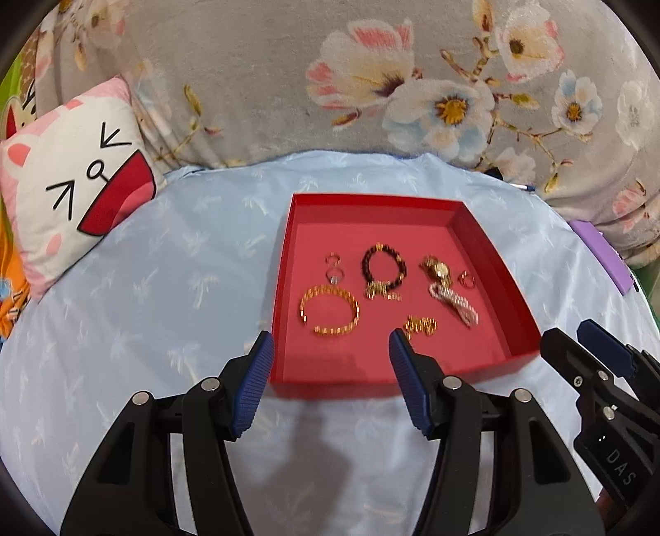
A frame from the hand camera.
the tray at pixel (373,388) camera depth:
164 mm.
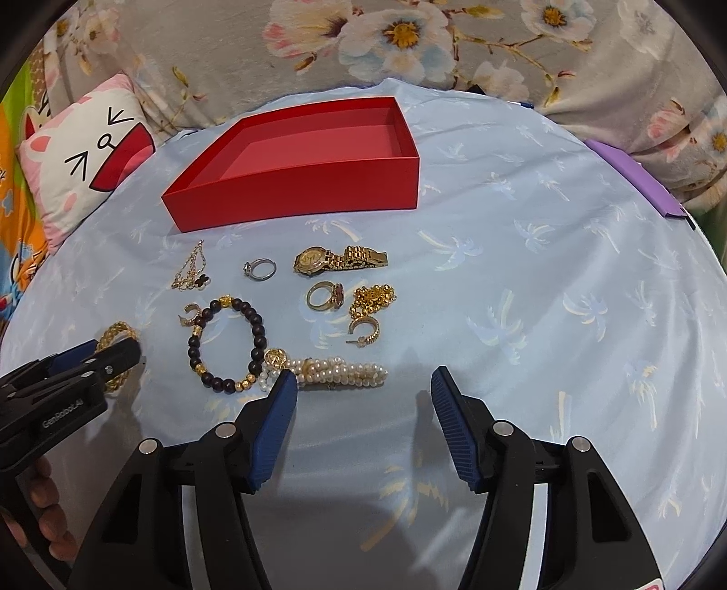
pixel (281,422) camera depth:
92 mm.
